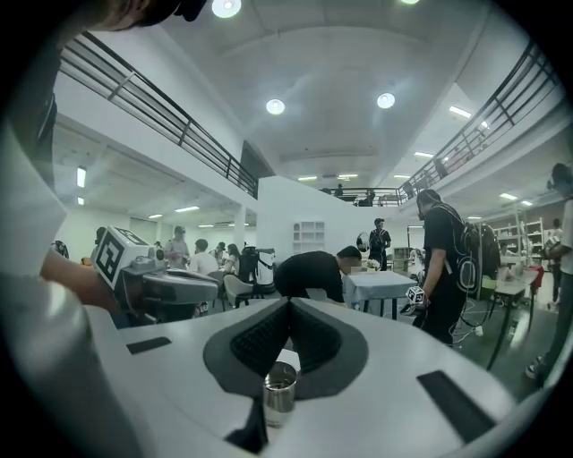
Query: camera distance: the point at (366, 181) less than the point at (229, 161)? Reply YES or NO.
Result: NO
Query: Tell me which of the point at (209, 154) and the point at (201, 262) sits nearer to the lens.
Result: the point at (201, 262)
Query: What's the camera depth reading for the point at (301, 243) in feet?
Result: 14.1 ft
